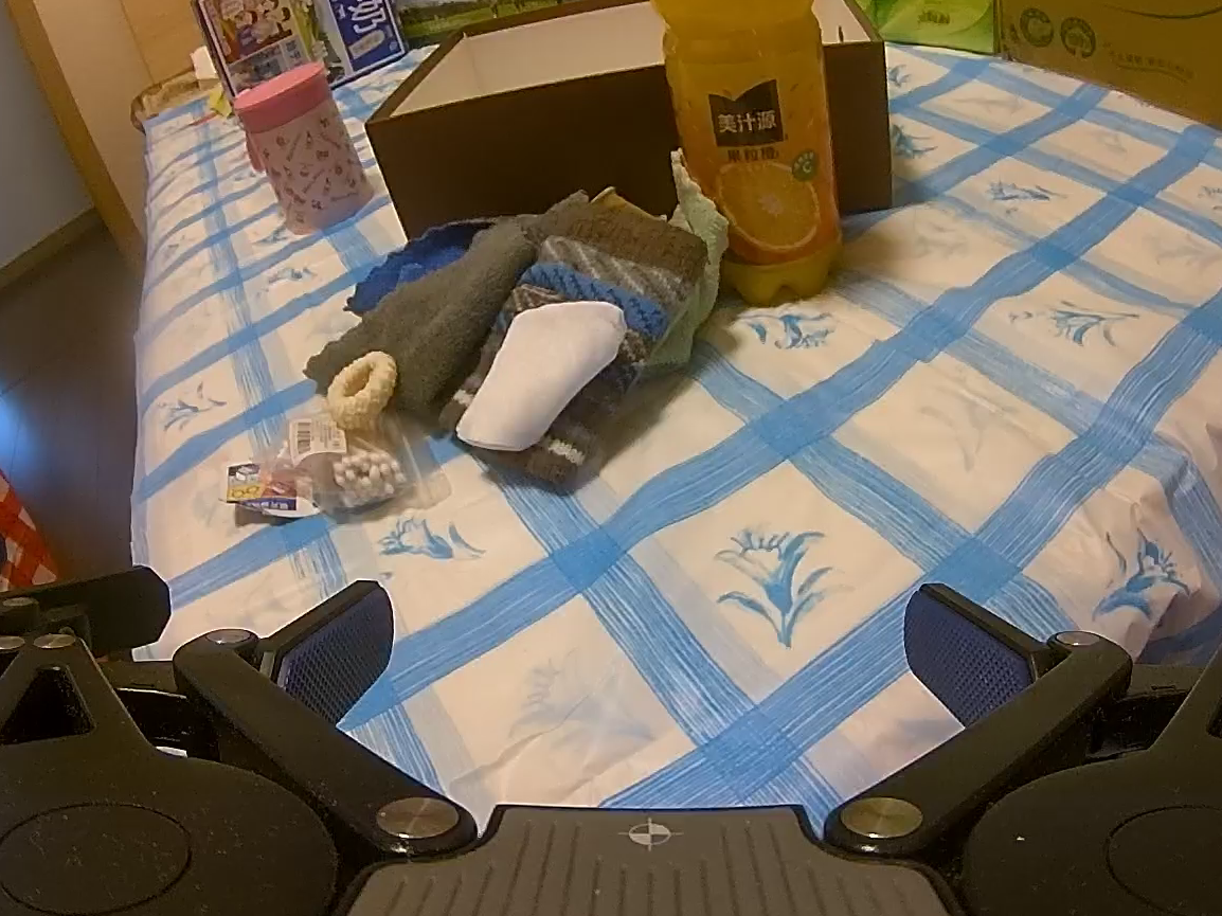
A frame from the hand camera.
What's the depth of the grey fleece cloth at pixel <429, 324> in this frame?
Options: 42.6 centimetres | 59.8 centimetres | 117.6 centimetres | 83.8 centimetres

42.6 centimetres

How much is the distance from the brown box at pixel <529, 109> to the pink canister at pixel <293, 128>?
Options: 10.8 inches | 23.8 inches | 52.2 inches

10.8 inches

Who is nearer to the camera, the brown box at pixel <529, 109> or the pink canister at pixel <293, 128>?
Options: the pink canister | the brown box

the brown box

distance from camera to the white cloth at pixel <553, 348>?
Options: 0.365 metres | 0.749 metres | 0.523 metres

0.365 metres

